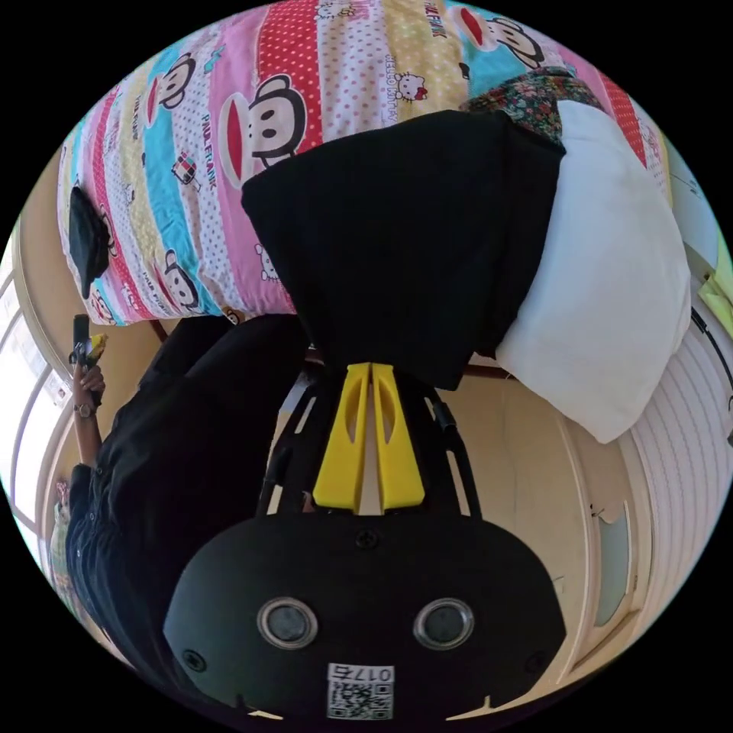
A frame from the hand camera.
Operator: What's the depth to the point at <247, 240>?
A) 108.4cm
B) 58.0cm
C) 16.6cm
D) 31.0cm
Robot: C) 16.6cm
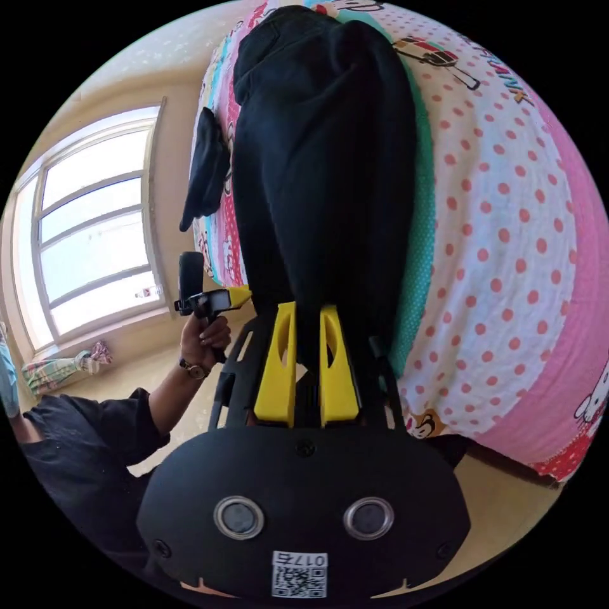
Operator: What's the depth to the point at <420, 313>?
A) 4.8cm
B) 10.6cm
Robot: B) 10.6cm
